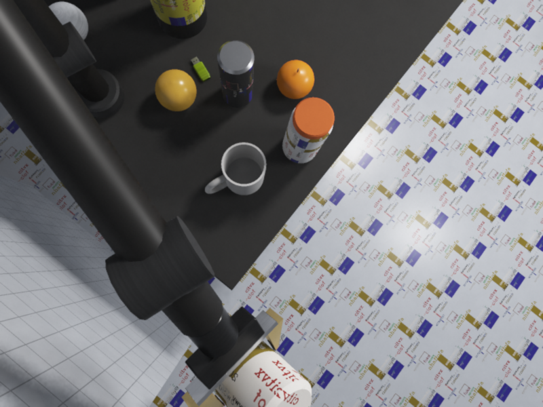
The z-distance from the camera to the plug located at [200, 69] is 69.3 cm.
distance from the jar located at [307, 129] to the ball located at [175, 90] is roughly 23.1 cm
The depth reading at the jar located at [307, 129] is 54.2 cm.
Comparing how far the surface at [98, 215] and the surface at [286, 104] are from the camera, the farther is the surface at [286, 104].
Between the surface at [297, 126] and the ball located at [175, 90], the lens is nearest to the surface at [297, 126].
